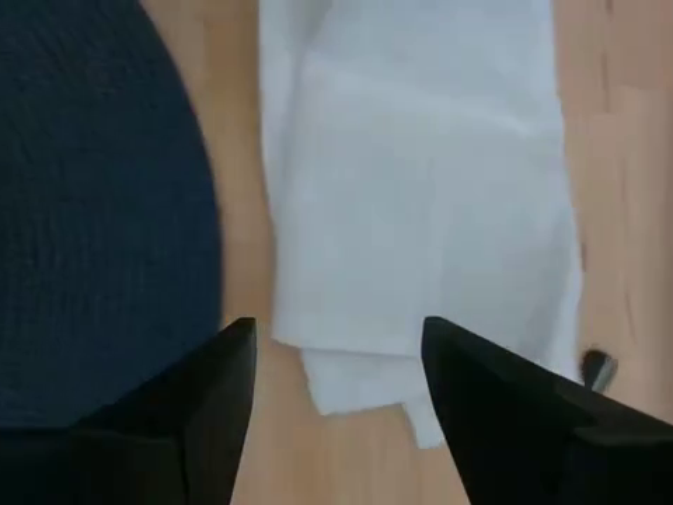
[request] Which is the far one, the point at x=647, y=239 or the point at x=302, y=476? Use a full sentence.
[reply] Of the point at x=647, y=239 and the point at x=302, y=476, the more remote from the camera is the point at x=647, y=239.
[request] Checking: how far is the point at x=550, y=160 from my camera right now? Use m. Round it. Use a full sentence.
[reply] The point at x=550, y=160 sits 0.24m from the camera.
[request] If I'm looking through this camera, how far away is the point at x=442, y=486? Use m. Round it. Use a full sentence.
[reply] The point at x=442, y=486 is at a depth of 0.22m.
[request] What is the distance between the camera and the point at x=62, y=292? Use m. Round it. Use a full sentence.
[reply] In this image, the depth of the point at x=62, y=292 is roughly 0.16m.
